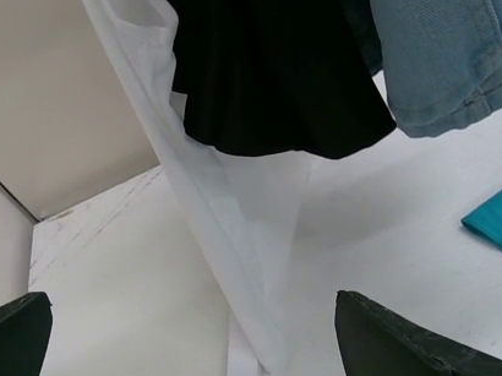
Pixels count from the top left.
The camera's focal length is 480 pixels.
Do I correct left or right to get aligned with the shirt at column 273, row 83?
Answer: Right.
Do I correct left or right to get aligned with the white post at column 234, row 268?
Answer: Right.
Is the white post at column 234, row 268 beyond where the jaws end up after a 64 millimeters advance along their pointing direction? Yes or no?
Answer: Yes.
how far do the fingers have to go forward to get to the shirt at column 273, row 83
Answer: 173 millimeters.
